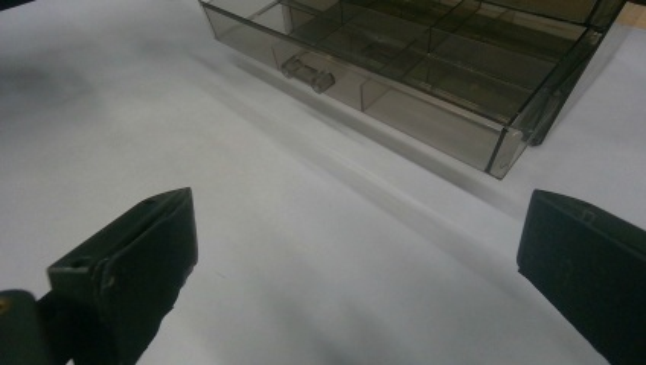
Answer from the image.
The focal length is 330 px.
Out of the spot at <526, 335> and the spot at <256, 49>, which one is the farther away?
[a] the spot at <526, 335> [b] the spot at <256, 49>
b
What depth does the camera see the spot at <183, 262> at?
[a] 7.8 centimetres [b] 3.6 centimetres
a
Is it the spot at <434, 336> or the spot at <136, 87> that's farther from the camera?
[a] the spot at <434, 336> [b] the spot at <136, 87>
b
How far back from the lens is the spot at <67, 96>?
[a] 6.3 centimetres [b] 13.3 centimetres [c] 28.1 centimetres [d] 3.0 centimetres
c
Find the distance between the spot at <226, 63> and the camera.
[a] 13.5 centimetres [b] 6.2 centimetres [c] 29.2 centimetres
c
